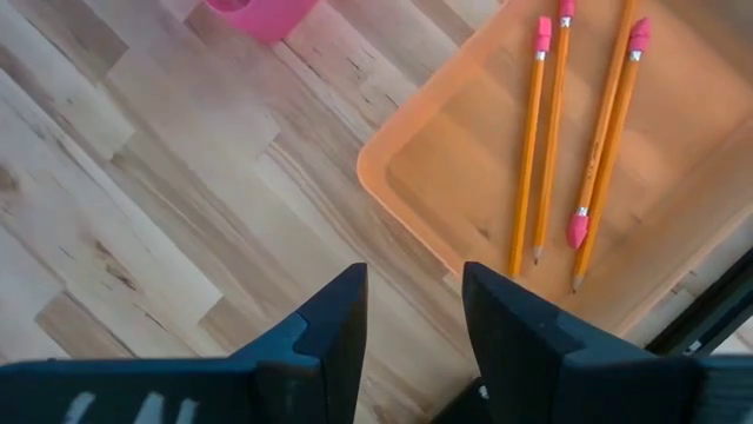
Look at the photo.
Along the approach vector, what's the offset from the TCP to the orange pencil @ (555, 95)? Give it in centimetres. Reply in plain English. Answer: Counting only the direction the gripper points, the orange pencil @ (555, 95) is ahead of the jaw tips by 20 cm.
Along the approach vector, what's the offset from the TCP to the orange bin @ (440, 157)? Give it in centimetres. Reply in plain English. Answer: Counting only the direction the gripper points, the orange bin @ (440, 157) is ahead of the jaw tips by 19 cm.
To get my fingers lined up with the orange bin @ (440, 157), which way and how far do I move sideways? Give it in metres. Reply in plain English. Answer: The side offset from the fingertips to the orange bin @ (440, 157) works out to 0.03 m right.
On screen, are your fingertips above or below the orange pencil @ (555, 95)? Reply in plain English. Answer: The fingertips appear below the orange pencil @ (555, 95) in the image.
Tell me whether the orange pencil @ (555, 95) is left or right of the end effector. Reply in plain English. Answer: The orange pencil @ (555, 95) lies to the gripper's right.
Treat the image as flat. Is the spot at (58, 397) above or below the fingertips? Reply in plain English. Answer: In the image, the spot at (58, 397) is below the fingertips.
